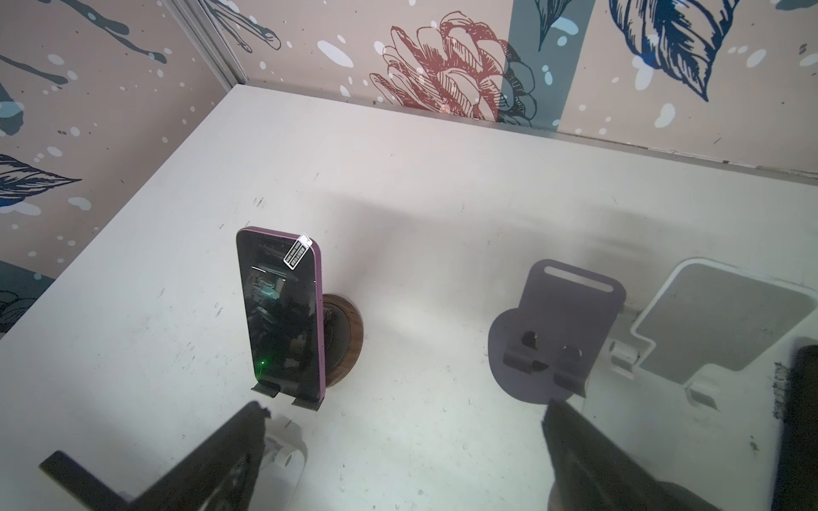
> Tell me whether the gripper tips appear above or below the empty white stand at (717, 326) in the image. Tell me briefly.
The gripper tips appear below the empty white stand at (717, 326) in the image.
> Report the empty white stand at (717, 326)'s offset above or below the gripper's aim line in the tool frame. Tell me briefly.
The gripper should go 3.2 centimeters down.
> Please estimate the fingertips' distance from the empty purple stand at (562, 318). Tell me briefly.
Roughly 15.6 centimeters.
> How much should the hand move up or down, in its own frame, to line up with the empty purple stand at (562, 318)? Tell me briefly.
Go 4.3 centimeters down.
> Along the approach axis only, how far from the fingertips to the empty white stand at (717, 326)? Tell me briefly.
8.1 centimeters forward.
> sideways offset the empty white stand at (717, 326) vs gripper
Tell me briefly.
I'd say 19.5 centimeters right.
